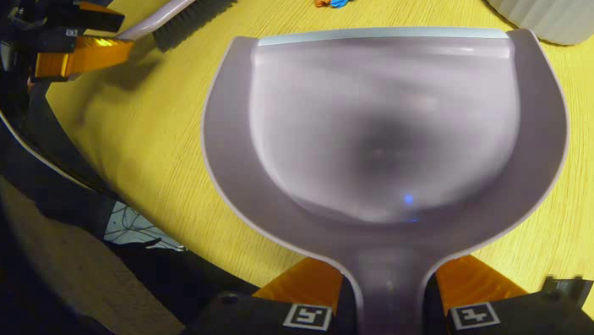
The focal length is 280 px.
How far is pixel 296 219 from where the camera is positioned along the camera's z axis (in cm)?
15.8

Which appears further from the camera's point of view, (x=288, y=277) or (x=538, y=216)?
(x=538, y=216)

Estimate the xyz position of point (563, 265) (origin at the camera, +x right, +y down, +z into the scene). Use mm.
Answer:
(219, 122, 142)

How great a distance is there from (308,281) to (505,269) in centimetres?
17.3

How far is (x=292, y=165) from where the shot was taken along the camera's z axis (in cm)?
18.2

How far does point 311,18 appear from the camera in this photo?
270mm

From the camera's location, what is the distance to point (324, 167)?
17.6 cm

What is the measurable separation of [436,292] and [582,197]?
0.213m

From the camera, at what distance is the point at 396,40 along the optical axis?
14.8cm

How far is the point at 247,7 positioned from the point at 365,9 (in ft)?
0.535

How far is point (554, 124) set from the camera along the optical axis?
0.097 metres

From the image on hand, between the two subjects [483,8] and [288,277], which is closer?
[288,277]

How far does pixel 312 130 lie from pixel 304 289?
0.378ft

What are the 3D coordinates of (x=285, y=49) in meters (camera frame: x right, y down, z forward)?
(-0.013, -0.094, 0.180)

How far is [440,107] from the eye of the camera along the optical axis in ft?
0.494

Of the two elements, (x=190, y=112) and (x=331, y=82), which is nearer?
(x=331, y=82)

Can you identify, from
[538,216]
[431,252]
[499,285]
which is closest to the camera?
[499,285]

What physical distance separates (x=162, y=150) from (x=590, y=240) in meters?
0.450

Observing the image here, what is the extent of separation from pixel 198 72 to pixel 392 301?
0.309m

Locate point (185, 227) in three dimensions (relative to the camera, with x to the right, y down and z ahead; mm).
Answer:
(-115, 69, 250)

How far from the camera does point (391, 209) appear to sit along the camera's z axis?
158 mm

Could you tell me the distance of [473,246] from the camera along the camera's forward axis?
10.2 cm

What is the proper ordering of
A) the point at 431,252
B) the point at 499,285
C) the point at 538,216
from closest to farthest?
the point at 499,285
the point at 431,252
the point at 538,216
